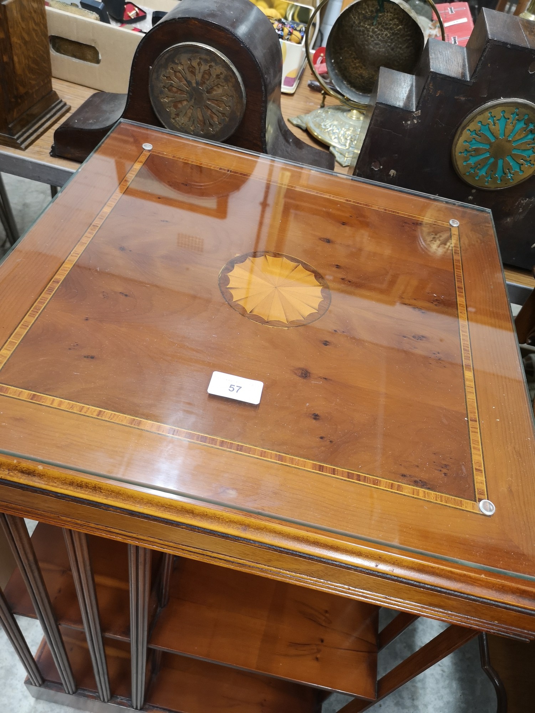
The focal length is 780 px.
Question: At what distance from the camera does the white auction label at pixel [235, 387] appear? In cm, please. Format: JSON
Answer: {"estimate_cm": 62.9}

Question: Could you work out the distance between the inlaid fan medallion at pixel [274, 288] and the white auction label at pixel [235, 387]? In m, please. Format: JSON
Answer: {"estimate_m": 0.140}

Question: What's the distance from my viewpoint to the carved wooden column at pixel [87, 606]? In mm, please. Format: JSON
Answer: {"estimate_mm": 692}

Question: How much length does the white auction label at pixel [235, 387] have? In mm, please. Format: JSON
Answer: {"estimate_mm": 42}

